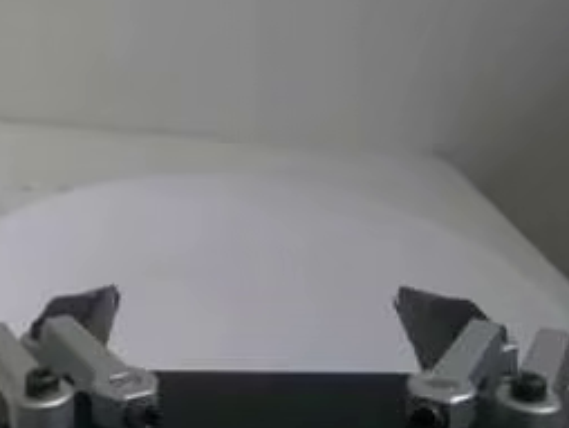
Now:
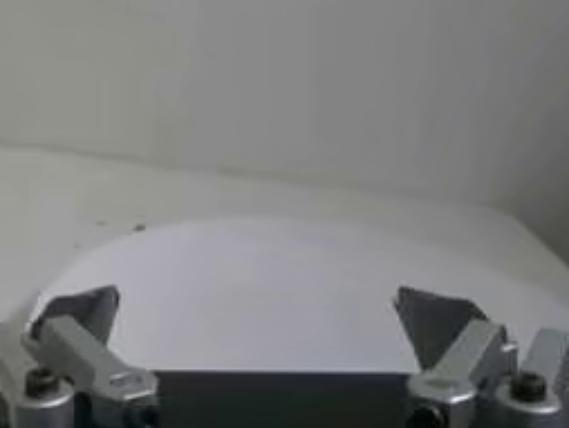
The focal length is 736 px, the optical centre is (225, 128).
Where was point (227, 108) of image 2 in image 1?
[156, 66]
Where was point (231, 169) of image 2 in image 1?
[164, 128]
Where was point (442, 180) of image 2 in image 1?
[377, 130]
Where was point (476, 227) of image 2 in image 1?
[409, 175]
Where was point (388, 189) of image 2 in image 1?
[324, 141]
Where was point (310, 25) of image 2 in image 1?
out of view
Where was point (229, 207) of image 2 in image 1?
[159, 166]
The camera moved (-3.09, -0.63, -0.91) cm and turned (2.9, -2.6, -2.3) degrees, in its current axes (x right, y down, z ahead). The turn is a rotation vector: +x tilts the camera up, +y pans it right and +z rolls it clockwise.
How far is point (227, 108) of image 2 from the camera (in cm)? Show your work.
Same point in image 1: (156, 66)
Lens distortion: small
Without the rotation = (156, 66) rotated by (-2.9, 2.6, 2.3) degrees = (192, 101)
Disparity in x = 192 − 227 = -35 px
Pixels from centre = 192 − 225 = -33 px
Depth = (focal length × move right − pixels from centre × move ahead) ÷ disparity = (736 × (-3.09) − (-33) × (-0.91)) ÷ (-35) = (-2274.24 − 30.03) ÷ (-35) = -2304.27 ÷ (-35) = 65.8 cm
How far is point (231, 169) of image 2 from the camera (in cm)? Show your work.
Same point in image 1: (164, 128)
Lens distortion: small
Without the rotation = (164, 128) rotated by (-2.9, 2.6, 2.3) degrees = (197, 163)
Disparity in x = 197 − 231 = -34 px
Pixels from centre = 197 − 225 = -28 px
Depth = (focal length × move right − pixels from centre × move ahead) ÷ disparity = (736 × (-3.09) − (-28) × (-0.91)) ÷ (-34) = (-2274.24 − 25.48) ÷ (-34) = -2299.72 ÷ (-34) = 67.6 cm
